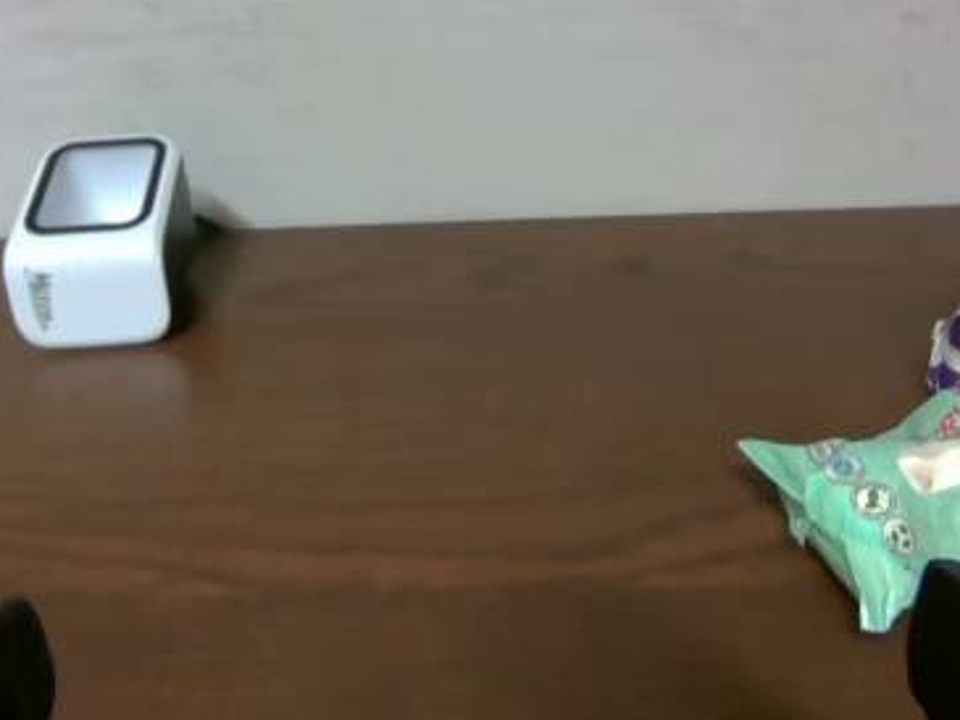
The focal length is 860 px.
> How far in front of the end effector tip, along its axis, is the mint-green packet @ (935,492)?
18.6 centimeters
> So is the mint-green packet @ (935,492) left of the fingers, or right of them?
right
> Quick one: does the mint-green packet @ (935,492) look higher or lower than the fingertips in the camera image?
higher
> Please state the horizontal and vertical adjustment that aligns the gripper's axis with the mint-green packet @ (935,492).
17.1 centimeters right / 10.4 centimeters down
